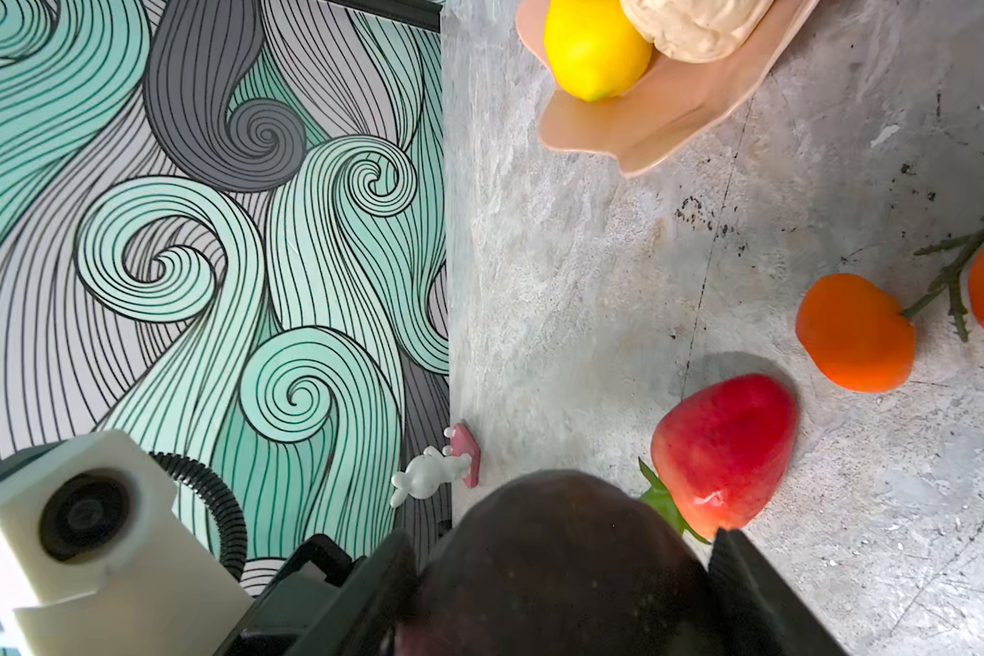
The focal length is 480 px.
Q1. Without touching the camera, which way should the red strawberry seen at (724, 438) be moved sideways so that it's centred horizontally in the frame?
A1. left

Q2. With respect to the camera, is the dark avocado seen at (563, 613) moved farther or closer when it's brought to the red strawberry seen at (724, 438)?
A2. farther

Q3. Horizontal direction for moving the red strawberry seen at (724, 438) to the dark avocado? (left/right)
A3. left

